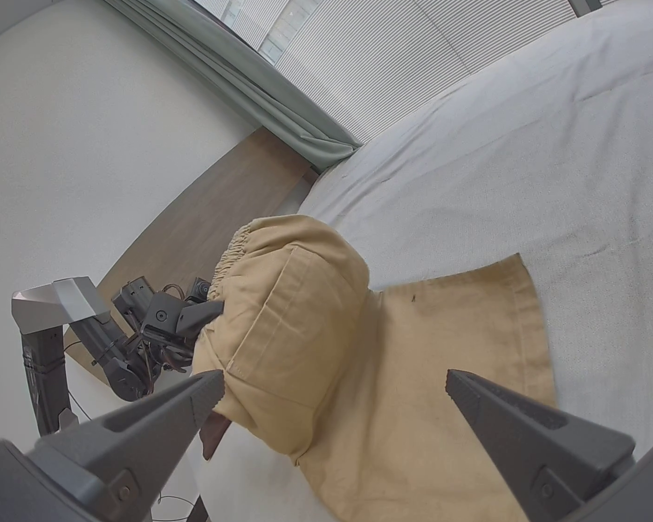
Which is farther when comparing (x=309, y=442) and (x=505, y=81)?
(x=505, y=81)

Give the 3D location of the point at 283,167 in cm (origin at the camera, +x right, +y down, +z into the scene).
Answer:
(-24.9, -53.7, 131.8)

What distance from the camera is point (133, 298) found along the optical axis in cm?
23.3

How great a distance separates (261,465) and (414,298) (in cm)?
32.2

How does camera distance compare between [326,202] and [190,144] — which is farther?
[190,144]

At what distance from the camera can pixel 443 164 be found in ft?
1.448

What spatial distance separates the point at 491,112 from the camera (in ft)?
1.395

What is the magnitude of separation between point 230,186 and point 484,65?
131.6 centimetres

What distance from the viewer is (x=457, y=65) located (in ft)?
2.609

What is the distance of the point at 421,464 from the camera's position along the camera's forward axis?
6.08 inches

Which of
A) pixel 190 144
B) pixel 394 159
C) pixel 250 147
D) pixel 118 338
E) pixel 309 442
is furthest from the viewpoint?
pixel 250 147

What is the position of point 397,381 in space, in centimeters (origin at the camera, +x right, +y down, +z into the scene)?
(7.2, 12.3, 22.6)

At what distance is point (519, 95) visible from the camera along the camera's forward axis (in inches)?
14.54

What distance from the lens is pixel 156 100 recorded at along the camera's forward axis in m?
0.982

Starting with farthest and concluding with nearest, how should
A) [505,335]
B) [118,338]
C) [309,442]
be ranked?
[118,338] → [309,442] → [505,335]

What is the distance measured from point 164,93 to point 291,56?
0.737 m

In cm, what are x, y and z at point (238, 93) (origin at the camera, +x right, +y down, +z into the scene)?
(-48.7, -91.1, 110.9)

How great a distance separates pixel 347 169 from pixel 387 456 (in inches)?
40.59

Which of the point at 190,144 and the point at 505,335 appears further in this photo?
the point at 190,144

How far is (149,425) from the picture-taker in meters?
0.047

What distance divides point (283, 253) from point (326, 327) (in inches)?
2.97

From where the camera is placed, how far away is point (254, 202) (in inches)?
46.07

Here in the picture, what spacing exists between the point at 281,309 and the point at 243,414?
8.7cm
